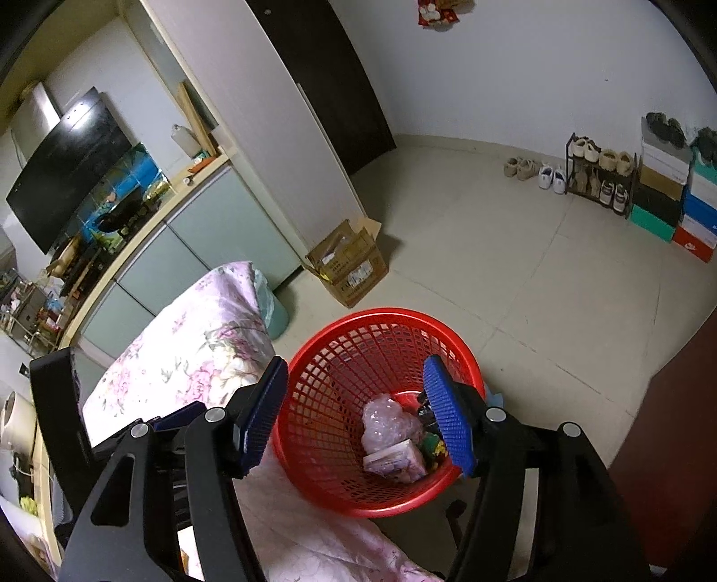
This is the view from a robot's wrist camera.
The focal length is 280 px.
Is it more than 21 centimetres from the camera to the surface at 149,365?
yes
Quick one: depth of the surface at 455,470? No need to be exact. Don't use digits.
seventeen centimetres
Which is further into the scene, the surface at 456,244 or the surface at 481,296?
the surface at 456,244
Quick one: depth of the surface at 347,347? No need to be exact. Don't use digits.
thirty-two centimetres
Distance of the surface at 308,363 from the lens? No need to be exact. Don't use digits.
thirty centimetres
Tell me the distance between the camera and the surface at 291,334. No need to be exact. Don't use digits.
one hundred twenty-seven centimetres
